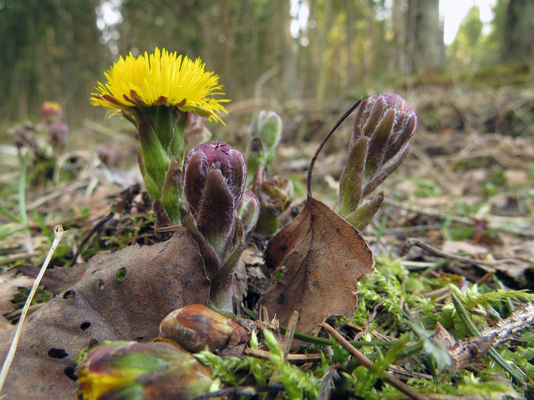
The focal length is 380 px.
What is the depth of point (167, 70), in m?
0.074
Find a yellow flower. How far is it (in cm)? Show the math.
Position in the image: (160, 85)
Edge pixels: (98, 82), (221, 87)
Span in the image = √((221 - 98)² + (87 - 82)²) = 123 px
True span ≈ 2.5 cm
Depth = focal length · true span / span in the image = 380 · 2.5 / 123 = 7.7 cm
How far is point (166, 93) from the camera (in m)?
0.076
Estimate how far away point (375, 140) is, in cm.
8.1
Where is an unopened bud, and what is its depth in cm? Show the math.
Position in the image: (374, 154)
Edge pixels: (349, 222), (396, 95)
Span in the image = √((396 - 349)² + (222 - 95)²) = 135 px
True span ≈ 3.0 cm
Depth = focal length · true span / span in the image = 380 · 3.0 / 135 = 8.4 cm
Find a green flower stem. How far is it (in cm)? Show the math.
Position in the image: (163, 154)
Edge pixels: (156, 106), (173, 224)
Span in the image = √((173 - 156)² + (224 - 106)²) = 119 px
True span ≈ 2.6 cm
Depth = focal length · true span / span in the image = 380 · 2.6 / 119 = 8.3 cm
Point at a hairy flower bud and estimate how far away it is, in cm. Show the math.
Position in the image: (218, 213)
Edge pixels: (211, 144), (226, 310)
Span in the image = √((226 - 211)² + (310 - 144)²) = 167 px
True span ≈ 3.2 cm
Depth = focal length · true span / span in the image = 380 · 3.2 / 167 = 7.3 cm
